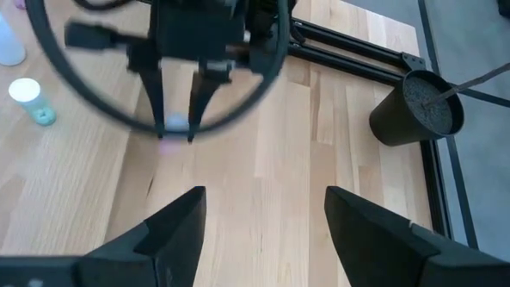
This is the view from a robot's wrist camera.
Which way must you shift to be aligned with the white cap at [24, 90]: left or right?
For alignment with the white cap at [24, 90], the direction of travel is left.
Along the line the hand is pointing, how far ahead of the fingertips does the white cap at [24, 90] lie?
Depth-wise, along the approach, the white cap at [24, 90] lies in front of the fingers by 0.173 m.
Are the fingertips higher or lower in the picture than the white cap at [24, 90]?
The fingertips are lower in the picture.
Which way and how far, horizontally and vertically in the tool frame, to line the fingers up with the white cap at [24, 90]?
Aligning the claw with the white cap at [24, 90] in the gripper's frame takes 0.218 m left and 0.021 m up.
